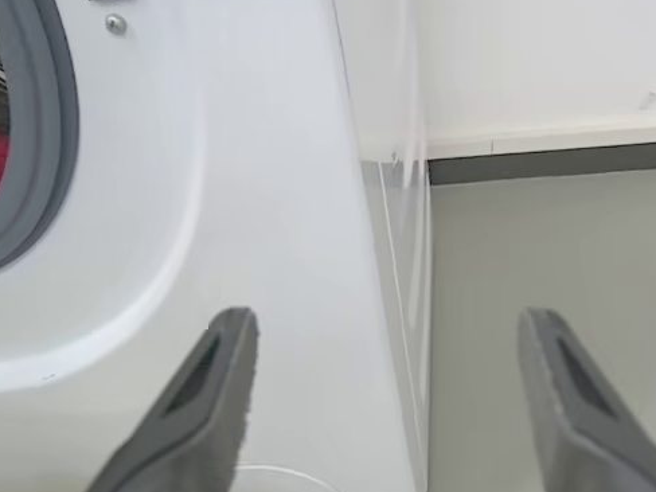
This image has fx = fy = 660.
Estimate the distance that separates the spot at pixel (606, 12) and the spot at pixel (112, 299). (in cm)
70.1cm
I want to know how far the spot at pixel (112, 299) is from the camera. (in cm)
41.8cm
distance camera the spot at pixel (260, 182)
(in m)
0.327m
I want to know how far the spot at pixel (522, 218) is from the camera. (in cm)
90.0cm
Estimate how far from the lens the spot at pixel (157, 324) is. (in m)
0.398m
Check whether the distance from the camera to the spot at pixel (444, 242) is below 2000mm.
Yes
